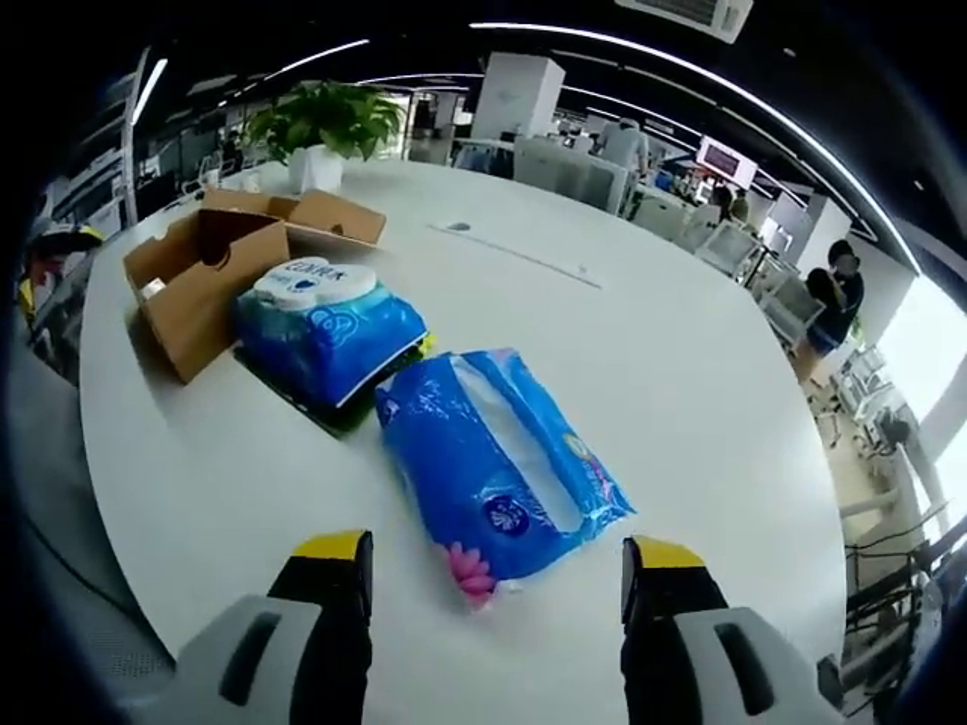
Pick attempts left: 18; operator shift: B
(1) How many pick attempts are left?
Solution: There are 18 pick attempts left.
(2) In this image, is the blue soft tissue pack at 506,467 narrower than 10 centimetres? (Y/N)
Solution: Y.
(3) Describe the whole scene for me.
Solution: A gripper with two yellow-tipped fingers is over a white table that holds blue plastic packs, an open brown cardboard box and a green plant in a white pot. Behind the table is a large office with people, chairs and desks under long strip lights on a dark ceiling.
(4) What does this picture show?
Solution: It shows a wide-angle view from a gripper over a white office table with blue plastic packs, an open cardboard box and a potted plant on it.
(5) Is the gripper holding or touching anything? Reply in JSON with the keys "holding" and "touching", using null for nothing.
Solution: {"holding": null, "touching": null}
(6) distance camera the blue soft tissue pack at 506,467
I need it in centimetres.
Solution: Somewhere near 13.1 centimetres.
